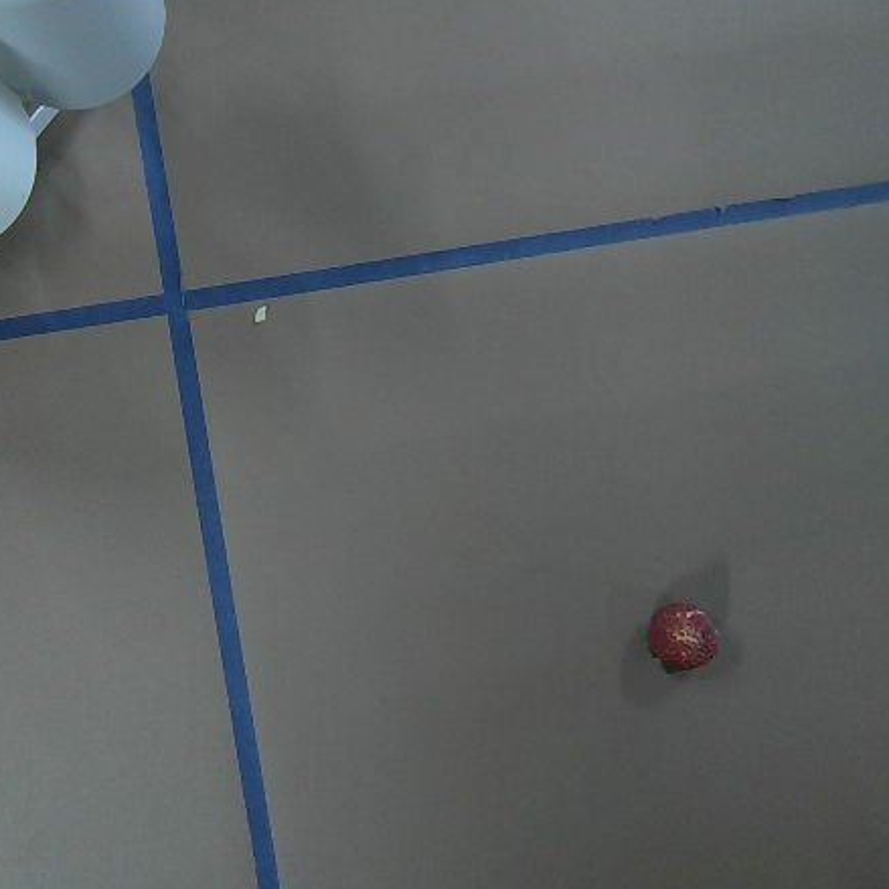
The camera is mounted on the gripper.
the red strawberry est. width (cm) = 2.9
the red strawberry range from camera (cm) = 41.6
